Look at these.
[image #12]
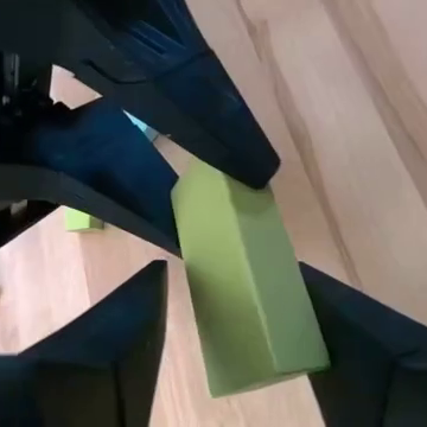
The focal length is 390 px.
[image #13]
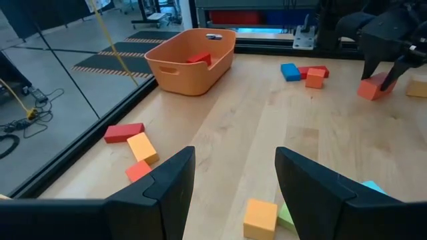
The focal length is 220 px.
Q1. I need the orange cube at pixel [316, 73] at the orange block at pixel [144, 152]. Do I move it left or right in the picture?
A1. left

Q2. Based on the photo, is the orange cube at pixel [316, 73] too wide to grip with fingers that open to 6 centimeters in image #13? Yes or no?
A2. no

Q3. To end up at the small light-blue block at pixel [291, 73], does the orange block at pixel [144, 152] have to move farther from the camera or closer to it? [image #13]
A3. farther

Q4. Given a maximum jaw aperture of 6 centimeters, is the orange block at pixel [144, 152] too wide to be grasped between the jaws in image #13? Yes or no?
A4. no

